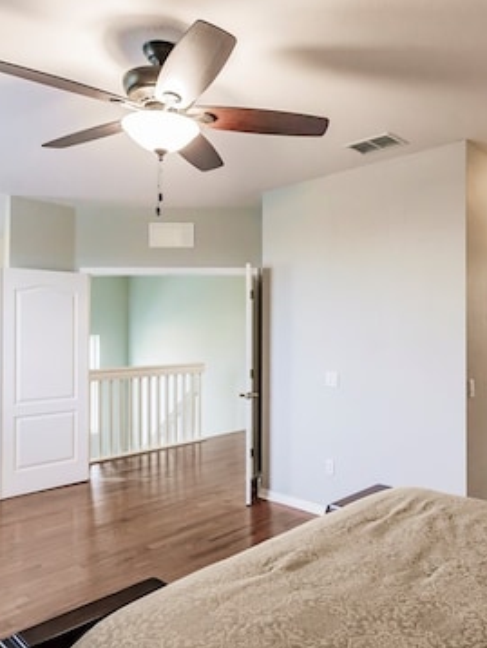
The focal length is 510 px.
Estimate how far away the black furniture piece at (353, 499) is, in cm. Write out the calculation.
Edges: (324, 511), (388, 485)
Physical span ≈ 32.9 cm
Apparent span = √((388 − 324)² + (511 − 485)²) = 69 px
Depth = focal length × physical span ÷ apparent span = 510 × 32.9 ÷ 69 = 243.2 cm
